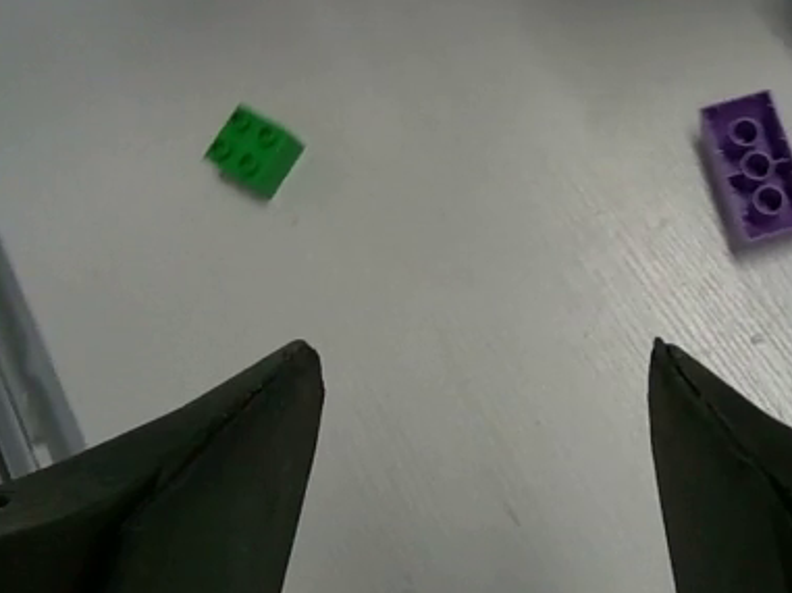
how wide the green lego at pixel (x=252, y=150) is? I need it in cm. Tell me briefly.
Looks like 3.6 cm.
